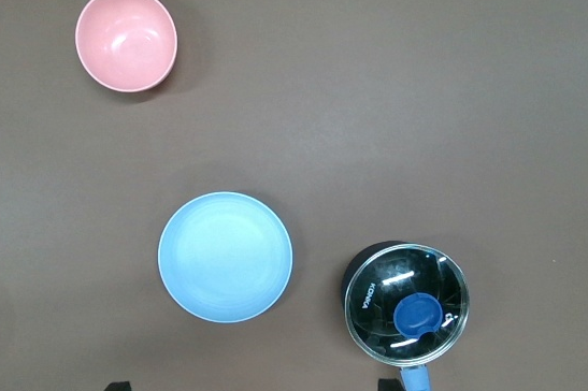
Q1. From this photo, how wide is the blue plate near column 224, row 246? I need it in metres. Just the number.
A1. 0.198

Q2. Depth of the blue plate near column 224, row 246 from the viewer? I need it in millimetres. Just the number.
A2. 637

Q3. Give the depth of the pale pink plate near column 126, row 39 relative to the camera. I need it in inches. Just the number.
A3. 23.5

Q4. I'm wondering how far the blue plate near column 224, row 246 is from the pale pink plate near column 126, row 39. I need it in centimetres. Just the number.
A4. 33.3

